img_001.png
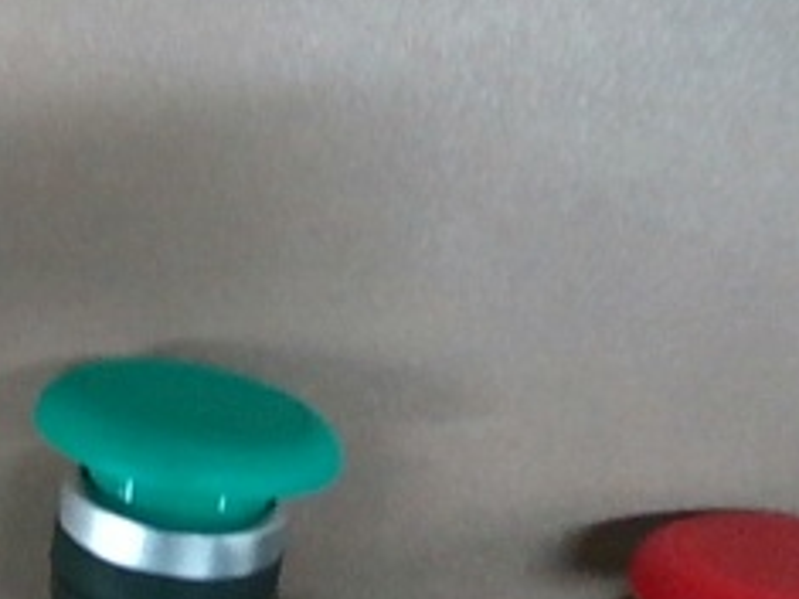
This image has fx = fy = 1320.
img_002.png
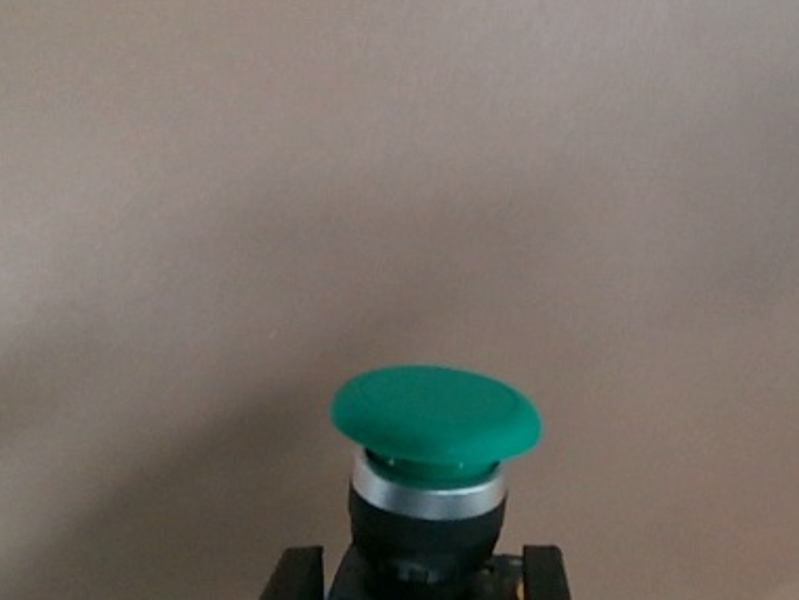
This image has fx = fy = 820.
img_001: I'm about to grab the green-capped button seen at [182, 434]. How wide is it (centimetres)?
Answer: Approx. 3.7 cm.
